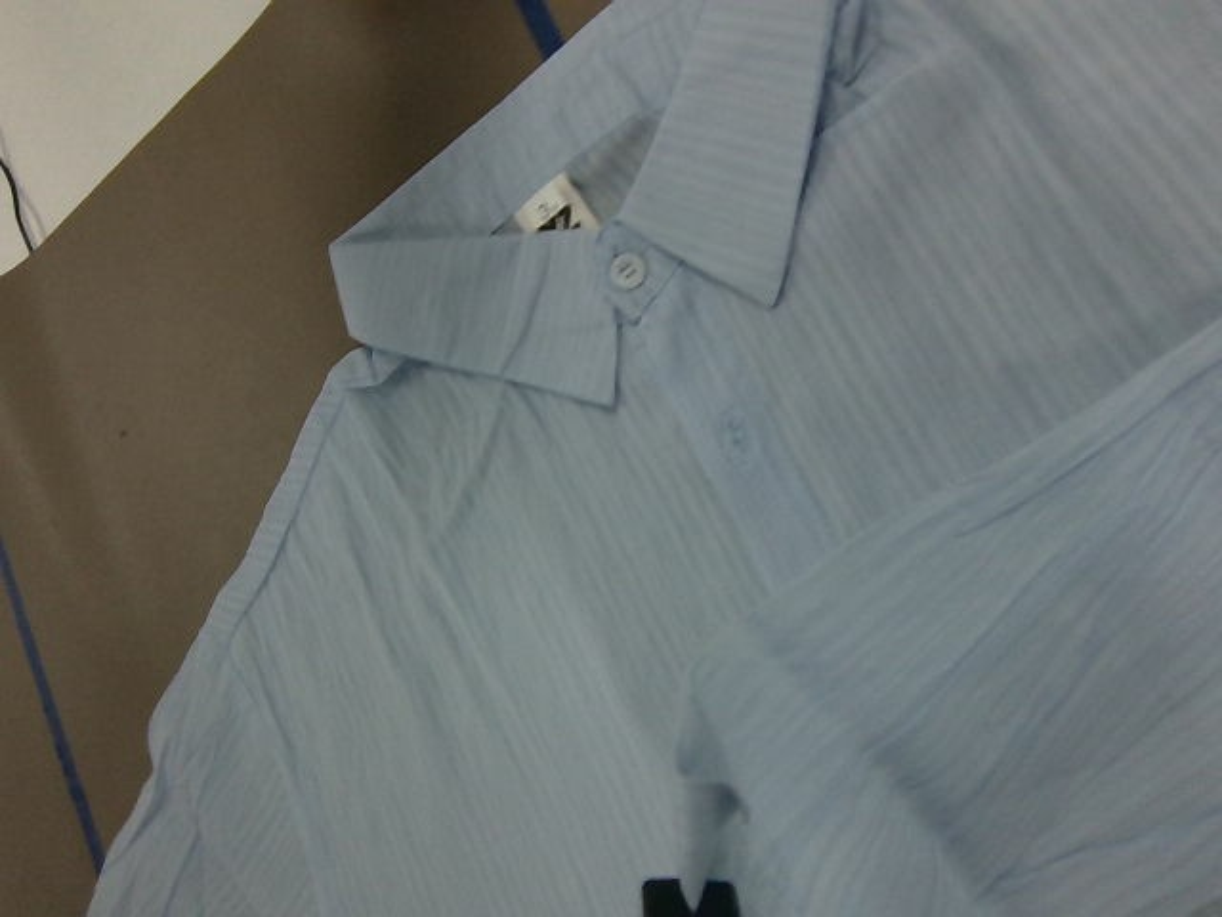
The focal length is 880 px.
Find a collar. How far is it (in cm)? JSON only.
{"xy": [440, 291], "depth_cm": 34.1}
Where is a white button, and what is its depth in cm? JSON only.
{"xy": [625, 266], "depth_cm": 30.7}
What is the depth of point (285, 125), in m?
0.378
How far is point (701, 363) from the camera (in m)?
0.295
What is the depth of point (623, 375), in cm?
30.9
